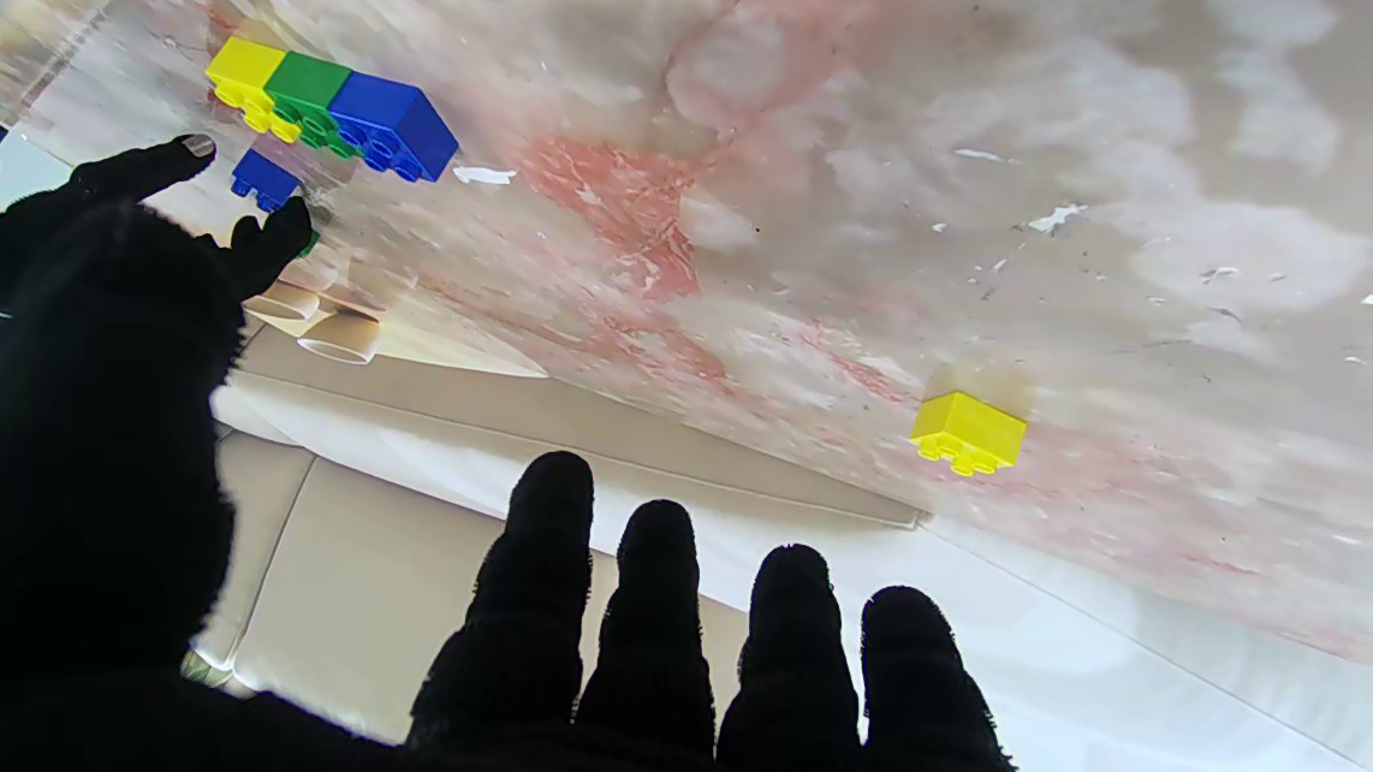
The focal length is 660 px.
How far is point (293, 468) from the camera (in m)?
0.709
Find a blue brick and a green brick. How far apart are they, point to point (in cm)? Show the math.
Blue brick: pixel (381, 110), depth ≈ 22.6 cm
Green brick: pixel (307, 79), depth ≈ 23.9 cm
Gap in the image plane ≈ 3.6 cm
Depth gap = 23.9 - 22.6 = 1.3 cm
Distance = sqrt(gap in the image plane^2 + depth gap^2) = sqrt(3.6^2 + 1.3^2) = 3.8 cm
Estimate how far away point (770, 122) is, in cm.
16.9
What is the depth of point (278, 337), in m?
0.808
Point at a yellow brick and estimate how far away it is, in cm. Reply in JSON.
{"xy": [969, 434], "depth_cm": 26.5}
